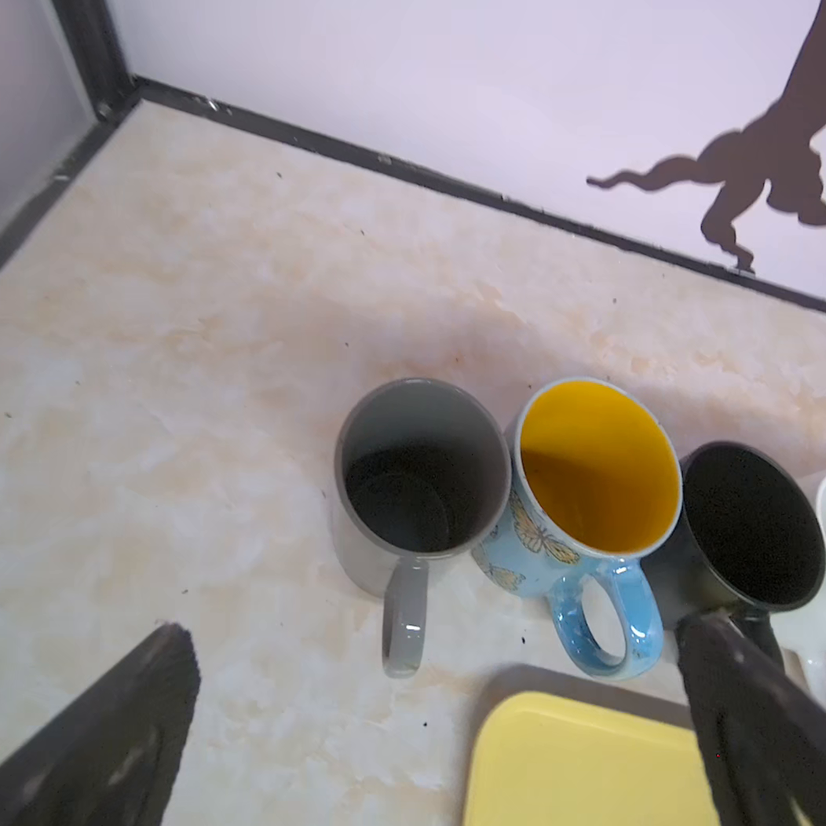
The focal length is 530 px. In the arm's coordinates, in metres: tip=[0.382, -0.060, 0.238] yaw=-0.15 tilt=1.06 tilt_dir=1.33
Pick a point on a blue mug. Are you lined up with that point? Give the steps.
Blue mug: at (537, 561)
Going straight down, the gripper lands at: (361, 709)
Gap right in the image ≈ 0.078 m
Gap up in the image ≈ 0.056 m
Image right, in the arm's axes = (cos(yaw), sin(yaw)) = (cos(-0.15), sin(-0.15)) = (0.989, -0.149)
Image up, in the arm's axes = (-sin(yaw), cos(yaw)) = (0.149, 0.989)
Move = gap right · image right + gap up · image up = 0.078 · (0.989, -0.149) + 0.056 · (0.149, 0.989) = (0.085, 0.044) m
Target = tip + move = (0.382, -0.060) + (0.085, 0.044) = (0.467, -0.016) m
Length of the move = √(0.085² + 0.044²) = 0.096 m
Lined up (within 0.02 m)? 0.096 ≥ 0.02, so no
